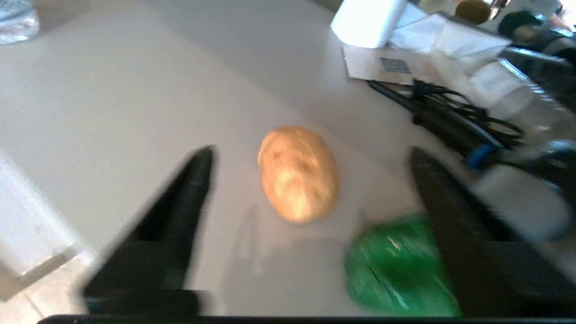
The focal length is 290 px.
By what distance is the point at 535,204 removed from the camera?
193 millimetres

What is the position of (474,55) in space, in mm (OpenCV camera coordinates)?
(220, -128, 341)

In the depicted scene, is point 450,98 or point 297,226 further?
point 450,98

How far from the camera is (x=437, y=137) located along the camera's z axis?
29.6 centimetres

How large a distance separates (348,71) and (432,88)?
97mm

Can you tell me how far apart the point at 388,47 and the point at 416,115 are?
13.4 centimetres

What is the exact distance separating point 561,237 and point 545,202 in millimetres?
29

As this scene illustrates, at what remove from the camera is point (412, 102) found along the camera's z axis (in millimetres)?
313

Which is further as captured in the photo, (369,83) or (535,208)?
(369,83)

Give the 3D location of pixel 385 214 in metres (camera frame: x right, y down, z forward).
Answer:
(0.077, 0.041, 0.233)

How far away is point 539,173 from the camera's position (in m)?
0.205

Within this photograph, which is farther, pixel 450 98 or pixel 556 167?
pixel 450 98

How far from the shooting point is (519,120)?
11.13 inches

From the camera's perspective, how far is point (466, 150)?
266mm

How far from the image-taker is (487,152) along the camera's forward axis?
0.807 ft

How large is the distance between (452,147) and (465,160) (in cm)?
1.7

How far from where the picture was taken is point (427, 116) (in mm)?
298

